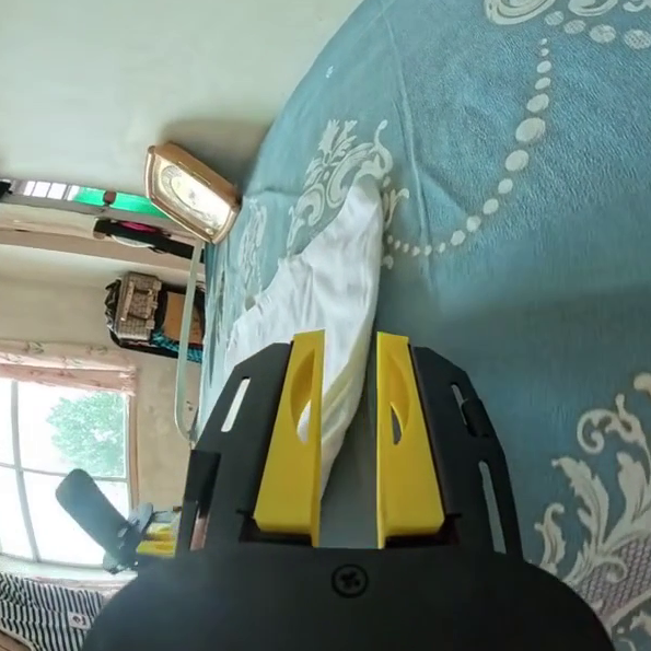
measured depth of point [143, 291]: 2884 mm
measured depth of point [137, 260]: 2596 mm
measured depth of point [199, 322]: 3209 mm
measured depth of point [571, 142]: 143 mm
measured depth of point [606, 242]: 125 mm
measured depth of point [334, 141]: 481 mm
